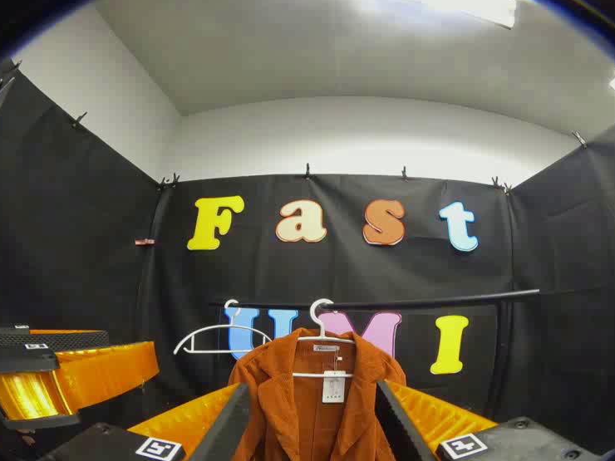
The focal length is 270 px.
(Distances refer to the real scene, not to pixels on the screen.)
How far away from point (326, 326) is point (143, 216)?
3.589 feet

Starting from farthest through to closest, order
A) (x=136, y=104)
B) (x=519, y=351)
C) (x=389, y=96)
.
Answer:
(x=389, y=96), (x=136, y=104), (x=519, y=351)

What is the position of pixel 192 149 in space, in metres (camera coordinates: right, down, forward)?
(-0.922, -0.774, 1.924)

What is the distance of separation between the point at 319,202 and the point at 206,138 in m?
1.339

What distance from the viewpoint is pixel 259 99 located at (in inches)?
83.54

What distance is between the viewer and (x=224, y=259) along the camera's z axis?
1164mm

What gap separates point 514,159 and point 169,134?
2975 millimetres

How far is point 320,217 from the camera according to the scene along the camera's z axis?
4.026ft

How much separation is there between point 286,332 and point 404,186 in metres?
0.970

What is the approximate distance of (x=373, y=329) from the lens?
97.4 centimetres

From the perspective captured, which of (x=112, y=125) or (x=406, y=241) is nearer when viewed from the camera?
(x=406, y=241)

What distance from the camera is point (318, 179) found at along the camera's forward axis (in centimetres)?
132.4

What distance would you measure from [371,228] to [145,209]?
1.151 meters

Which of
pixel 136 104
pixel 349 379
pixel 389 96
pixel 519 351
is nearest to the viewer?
pixel 349 379

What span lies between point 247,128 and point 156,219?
1.155 m

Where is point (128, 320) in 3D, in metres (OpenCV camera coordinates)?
(-0.855, 0.448, 0.977)

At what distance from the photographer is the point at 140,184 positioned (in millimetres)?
1189

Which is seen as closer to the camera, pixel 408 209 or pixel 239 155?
pixel 408 209

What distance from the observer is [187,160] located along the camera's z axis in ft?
6.141

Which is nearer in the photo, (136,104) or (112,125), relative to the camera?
(112,125)

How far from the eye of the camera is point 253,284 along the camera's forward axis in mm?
1109

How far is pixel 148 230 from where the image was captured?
1222 mm

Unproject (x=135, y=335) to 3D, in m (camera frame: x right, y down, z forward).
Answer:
(-0.840, 0.543, 0.983)
